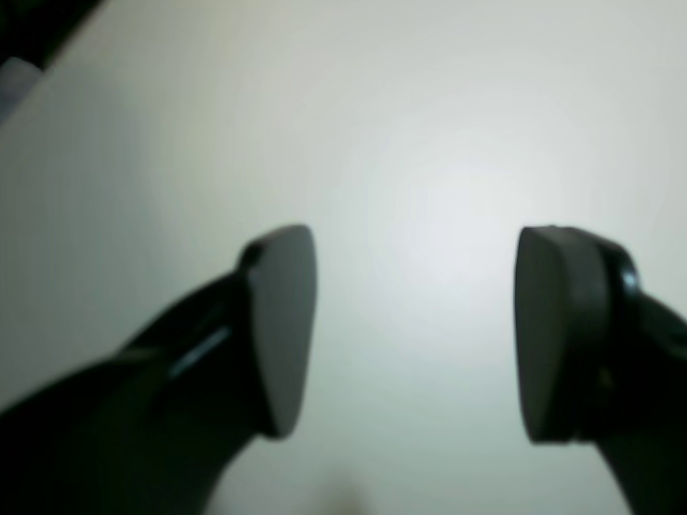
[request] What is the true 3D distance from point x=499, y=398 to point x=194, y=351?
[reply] about 18.2 centimetres
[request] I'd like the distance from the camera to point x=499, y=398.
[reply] about 22.5 centimetres
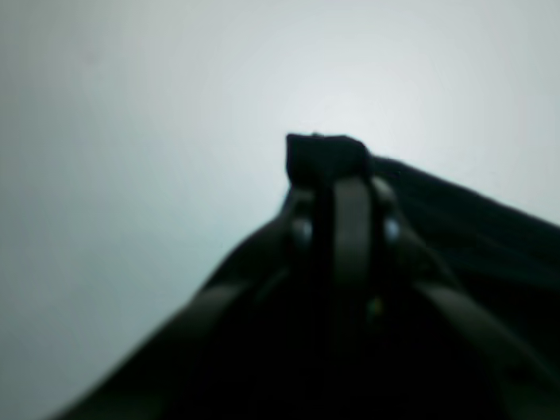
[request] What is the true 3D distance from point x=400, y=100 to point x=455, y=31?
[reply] about 4.6 centimetres
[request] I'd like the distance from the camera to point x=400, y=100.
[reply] about 18.3 centimetres
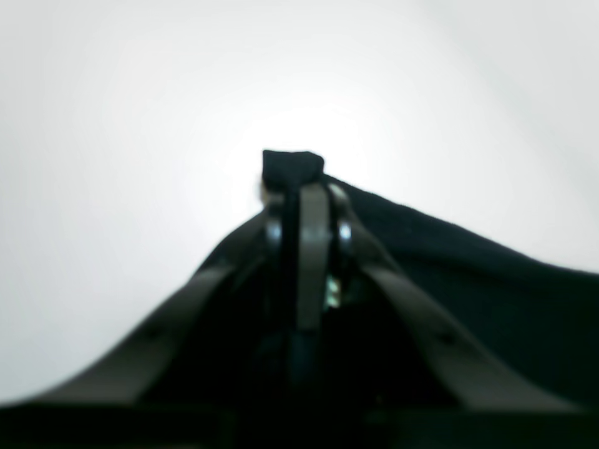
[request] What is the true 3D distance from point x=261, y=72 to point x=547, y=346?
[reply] about 17.0 centimetres
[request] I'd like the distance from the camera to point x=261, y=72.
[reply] about 14.7 centimetres
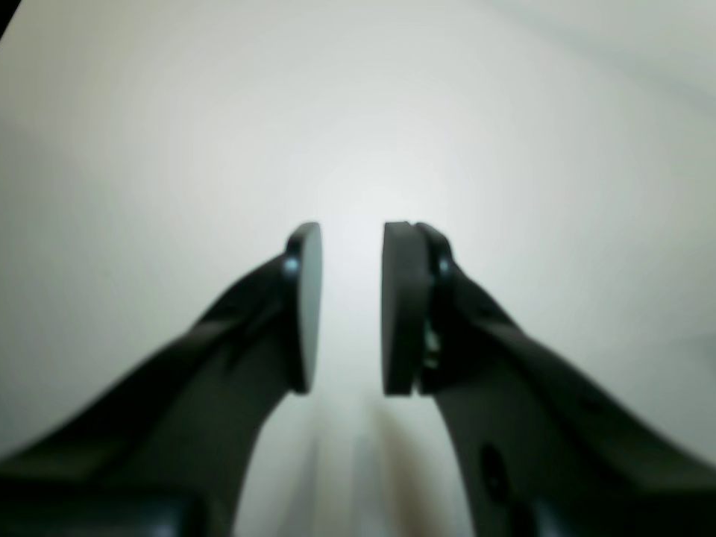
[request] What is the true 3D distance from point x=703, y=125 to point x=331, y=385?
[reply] about 24.5 centimetres
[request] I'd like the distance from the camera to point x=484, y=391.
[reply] about 7.5 centimetres
